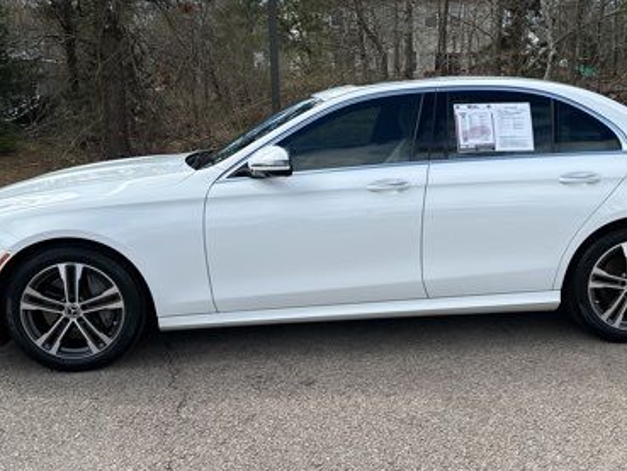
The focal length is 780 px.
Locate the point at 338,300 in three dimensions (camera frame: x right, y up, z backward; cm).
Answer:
(15, -37, -451)

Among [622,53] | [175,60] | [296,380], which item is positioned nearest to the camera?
[296,380]

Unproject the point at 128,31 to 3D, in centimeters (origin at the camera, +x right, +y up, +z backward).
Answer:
(-305, 337, -1321)

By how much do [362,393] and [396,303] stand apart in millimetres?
679

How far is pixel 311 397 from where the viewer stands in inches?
160

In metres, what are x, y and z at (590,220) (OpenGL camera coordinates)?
(1.63, 0.09, -4.50)

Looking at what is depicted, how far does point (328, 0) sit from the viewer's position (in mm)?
20284

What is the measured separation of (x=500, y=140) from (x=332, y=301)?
139 cm

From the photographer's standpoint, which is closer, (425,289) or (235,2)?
(425,289)

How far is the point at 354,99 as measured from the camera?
15.2ft

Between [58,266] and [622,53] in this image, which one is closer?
[58,266]

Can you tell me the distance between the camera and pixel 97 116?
14.4m

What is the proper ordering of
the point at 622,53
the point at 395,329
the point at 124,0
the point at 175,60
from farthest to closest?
the point at 622,53 → the point at 175,60 → the point at 124,0 → the point at 395,329

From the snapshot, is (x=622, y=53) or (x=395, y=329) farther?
(x=622, y=53)

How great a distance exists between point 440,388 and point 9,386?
2.34 metres

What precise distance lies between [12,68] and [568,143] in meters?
14.0

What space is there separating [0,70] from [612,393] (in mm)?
14795

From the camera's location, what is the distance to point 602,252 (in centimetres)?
454

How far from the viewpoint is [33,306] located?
4.44 metres

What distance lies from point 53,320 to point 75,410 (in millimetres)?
665

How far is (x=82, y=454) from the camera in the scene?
3560mm

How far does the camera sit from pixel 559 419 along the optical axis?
366 centimetres

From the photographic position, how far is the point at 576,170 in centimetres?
451
